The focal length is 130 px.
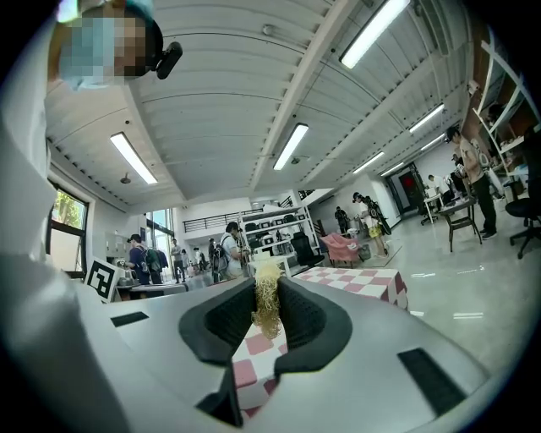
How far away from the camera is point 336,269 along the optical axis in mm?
699

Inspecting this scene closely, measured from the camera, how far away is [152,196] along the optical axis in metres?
2.795

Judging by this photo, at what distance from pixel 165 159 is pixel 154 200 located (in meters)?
1.784

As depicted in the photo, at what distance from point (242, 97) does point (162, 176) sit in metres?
2.279

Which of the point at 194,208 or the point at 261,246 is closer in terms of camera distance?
the point at 261,246

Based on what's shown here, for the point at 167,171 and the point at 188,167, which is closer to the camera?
the point at 167,171

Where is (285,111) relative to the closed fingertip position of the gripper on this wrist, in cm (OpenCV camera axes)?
(25.0, -154.3, 144.1)

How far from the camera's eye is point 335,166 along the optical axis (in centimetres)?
387.5

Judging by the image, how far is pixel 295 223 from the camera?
11.735 feet

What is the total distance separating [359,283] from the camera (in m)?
0.429

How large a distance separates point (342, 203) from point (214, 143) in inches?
203.83

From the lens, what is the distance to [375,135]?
2554 mm

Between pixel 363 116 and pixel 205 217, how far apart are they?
6.002 meters

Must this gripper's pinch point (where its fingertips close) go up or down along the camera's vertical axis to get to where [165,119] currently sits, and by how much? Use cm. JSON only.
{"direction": "up", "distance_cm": 135.2}

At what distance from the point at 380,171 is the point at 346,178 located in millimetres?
1704

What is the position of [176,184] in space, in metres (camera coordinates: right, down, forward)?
(-2.002, -0.641, 2.393)

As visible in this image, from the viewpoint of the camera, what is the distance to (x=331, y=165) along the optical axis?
3778 mm

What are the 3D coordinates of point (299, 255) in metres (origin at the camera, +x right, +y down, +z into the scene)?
(0.737, 0.984, 2.896)

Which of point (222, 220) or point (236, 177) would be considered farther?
point (222, 220)

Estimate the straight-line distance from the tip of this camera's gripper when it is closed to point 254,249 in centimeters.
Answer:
299.3

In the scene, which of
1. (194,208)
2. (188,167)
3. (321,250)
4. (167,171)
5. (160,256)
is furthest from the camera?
(194,208)

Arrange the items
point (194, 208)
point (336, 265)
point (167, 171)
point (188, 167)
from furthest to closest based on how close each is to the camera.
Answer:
point (194, 208) → point (336, 265) → point (188, 167) → point (167, 171)

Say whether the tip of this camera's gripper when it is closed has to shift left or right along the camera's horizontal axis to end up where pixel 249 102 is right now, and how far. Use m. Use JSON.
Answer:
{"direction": "left", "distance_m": 0.254}

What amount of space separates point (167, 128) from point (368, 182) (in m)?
5.982

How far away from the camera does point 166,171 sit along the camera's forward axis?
1.910 meters

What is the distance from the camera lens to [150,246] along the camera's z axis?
3.834 metres

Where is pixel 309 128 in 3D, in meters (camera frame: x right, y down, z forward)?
(0.809, -1.686, 2.163)
